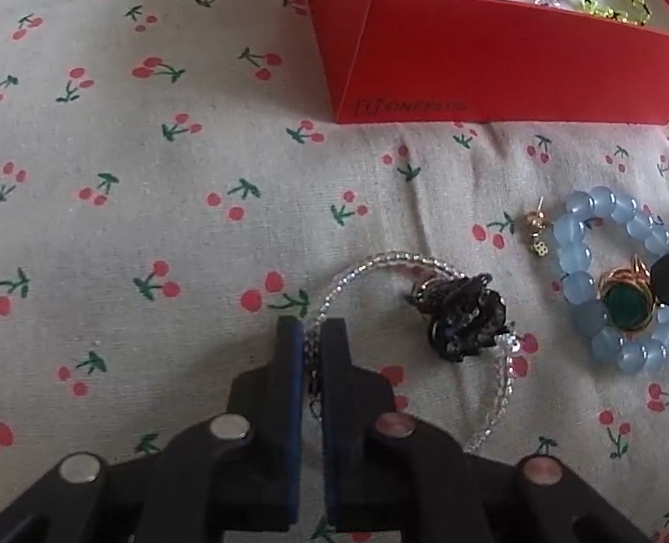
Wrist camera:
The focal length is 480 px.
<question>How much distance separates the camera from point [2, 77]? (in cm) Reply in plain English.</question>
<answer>Point [2, 77] is at a depth of 13.2 centimeters.</answer>
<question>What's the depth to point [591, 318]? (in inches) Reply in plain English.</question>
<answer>The range from the camera to point [591, 318] is 5.7 inches.</answer>
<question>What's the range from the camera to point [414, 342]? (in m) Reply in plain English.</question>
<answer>The distance between the lens and point [414, 342] is 0.133 meters.</answer>
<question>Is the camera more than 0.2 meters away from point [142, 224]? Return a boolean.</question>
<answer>False</answer>
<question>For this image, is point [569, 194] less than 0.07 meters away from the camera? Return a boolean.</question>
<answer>False</answer>
